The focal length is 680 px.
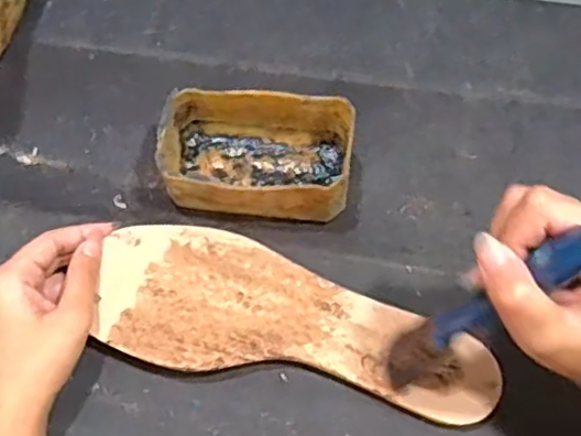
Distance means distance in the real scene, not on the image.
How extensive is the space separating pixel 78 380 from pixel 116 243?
0.266ft

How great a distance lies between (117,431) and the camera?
0.392 metres

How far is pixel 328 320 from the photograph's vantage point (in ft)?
1.334

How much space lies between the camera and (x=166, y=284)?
0.406 m

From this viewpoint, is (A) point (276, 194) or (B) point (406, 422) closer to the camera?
(B) point (406, 422)

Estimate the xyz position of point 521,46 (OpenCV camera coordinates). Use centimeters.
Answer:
(17.1, -12.8, 50.5)

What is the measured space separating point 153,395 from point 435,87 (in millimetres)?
285

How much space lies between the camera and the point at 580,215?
0.272m

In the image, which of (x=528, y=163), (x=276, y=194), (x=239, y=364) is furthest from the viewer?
(x=528, y=163)

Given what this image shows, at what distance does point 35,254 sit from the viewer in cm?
38.3

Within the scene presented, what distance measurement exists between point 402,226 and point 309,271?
9.5cm

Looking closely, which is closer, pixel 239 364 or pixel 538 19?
pixel 239 364

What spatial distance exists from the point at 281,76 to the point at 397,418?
0.809 ft

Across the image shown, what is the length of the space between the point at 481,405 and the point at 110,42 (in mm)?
352

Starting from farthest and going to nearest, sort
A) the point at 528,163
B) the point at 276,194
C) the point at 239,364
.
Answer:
the point at 528,163, the point at 276,194, the point at 239,364

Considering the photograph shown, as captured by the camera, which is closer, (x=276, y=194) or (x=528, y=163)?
(x=276, y=194)

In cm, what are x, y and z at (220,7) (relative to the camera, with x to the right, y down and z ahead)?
(-5.6, -16.8, 52.7)

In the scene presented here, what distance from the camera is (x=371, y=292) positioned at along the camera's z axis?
422 mm

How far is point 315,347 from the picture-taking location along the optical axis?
0.399 m

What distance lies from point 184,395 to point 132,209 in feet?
0.466

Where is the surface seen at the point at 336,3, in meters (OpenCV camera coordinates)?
(0.036, -0.170, 0.529)

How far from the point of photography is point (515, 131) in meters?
0.491

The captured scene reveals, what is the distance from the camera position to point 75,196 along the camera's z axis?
0.480 metres
